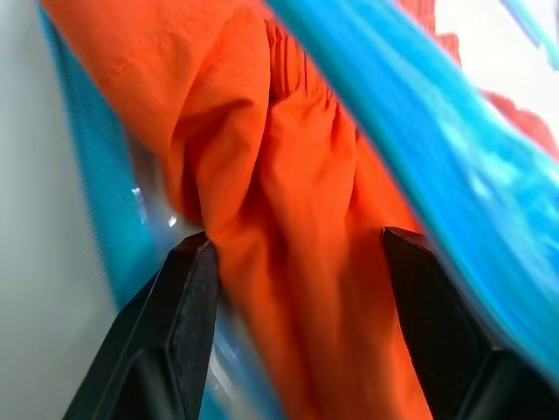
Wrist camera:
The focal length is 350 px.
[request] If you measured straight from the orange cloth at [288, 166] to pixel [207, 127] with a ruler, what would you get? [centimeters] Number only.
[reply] 2.2
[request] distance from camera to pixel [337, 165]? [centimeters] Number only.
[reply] 9.8
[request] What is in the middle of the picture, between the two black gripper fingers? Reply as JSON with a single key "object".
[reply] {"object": "bunched-up orange fabric"}
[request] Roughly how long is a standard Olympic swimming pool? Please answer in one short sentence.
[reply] An Olympic swimming pool is 50 metres long.
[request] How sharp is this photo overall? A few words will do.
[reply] Partly blurry, especially near the edges
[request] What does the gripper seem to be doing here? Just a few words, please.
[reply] Grasping or handling fabric
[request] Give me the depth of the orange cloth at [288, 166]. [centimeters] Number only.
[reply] 8.9
